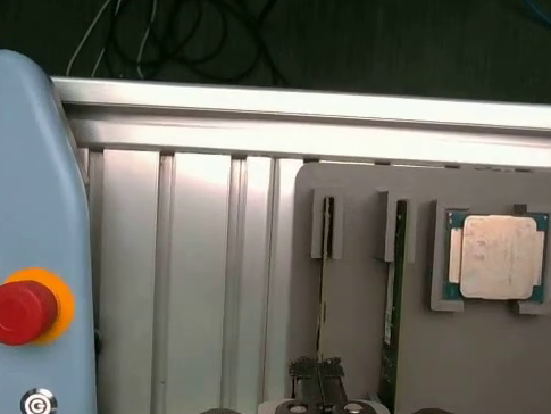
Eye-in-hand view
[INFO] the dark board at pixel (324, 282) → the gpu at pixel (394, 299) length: 38 mm
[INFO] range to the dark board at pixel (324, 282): 239 mm
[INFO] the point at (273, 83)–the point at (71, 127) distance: 873 mm
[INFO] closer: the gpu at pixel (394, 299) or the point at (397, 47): the gpu at pixel (394, 299)
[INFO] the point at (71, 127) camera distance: 254 mm
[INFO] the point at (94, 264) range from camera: 251 mm
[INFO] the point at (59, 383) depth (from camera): 219 mm
